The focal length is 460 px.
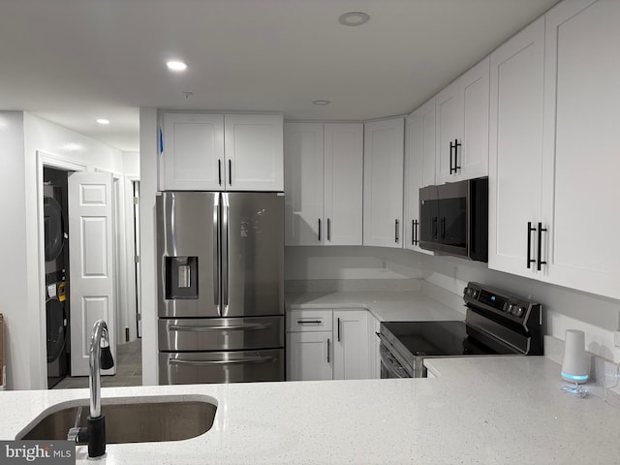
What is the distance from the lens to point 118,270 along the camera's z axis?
5.25m

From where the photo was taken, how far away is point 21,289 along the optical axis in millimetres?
3531

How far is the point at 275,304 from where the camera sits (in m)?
3.35

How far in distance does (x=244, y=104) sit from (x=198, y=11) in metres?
1.48

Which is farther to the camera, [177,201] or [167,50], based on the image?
[177,201]

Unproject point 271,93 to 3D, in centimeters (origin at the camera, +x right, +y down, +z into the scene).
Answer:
(-25, -90, 296)

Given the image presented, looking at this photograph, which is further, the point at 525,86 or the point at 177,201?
the point at 177,201

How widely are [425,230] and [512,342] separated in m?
0.89

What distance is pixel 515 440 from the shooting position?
4.39 ft

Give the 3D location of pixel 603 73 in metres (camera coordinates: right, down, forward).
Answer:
(0.93, -0.51, 1.45)

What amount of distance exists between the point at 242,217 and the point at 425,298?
1.71 metres

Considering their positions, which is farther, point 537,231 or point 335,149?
point 335,149

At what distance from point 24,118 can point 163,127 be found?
1055mm

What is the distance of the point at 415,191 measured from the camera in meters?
3.38

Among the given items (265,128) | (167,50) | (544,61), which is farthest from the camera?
(265,128)

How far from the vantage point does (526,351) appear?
7.11ft

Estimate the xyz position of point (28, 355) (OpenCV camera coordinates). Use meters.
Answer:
(-2.19, 0.95, 3.55)

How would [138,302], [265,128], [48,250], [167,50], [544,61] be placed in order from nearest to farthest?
[544,61]
[167,50]
[265,128]
[48,250]
[138,302]

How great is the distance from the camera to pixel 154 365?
135 inches

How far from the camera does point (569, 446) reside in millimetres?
1310

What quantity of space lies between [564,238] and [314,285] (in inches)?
108

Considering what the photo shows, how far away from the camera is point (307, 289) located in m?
4.19

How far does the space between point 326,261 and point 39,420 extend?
9.62ft
